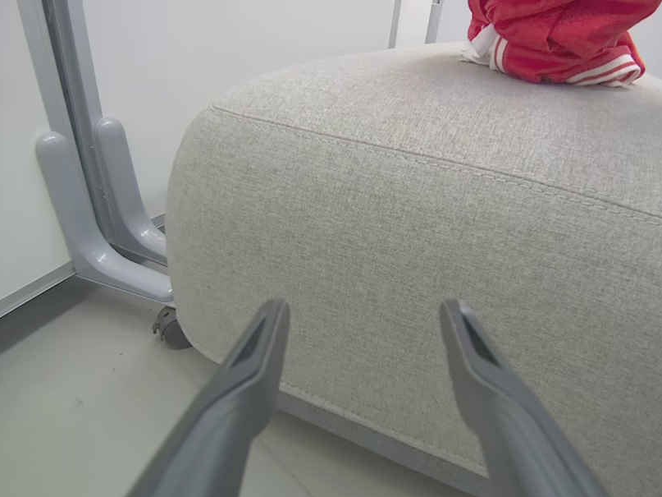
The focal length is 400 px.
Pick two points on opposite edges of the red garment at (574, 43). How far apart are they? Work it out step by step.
Physical size ≈ 13.4 cm
Edges: (472, 43), (632, 43)
Apparent size = 632 − 472 = 160 px
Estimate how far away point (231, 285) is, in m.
0.309
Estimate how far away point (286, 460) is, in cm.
42.4
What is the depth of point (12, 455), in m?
0.383
